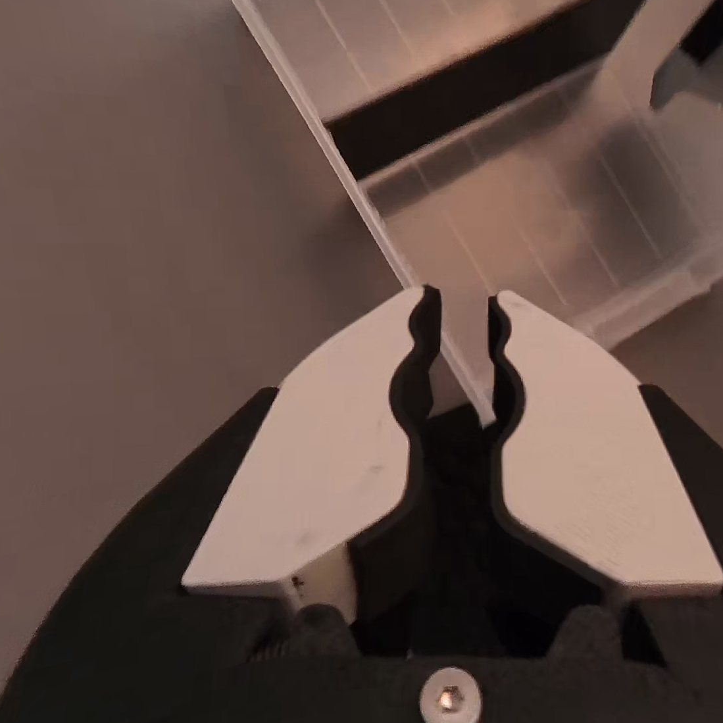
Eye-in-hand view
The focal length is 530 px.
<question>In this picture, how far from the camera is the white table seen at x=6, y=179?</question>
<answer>Approximately 32.6 cm.</answer>
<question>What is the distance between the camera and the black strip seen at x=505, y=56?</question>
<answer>I'd say 24.3 cm.</answer>
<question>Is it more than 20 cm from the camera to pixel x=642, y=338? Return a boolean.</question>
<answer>True</answer>
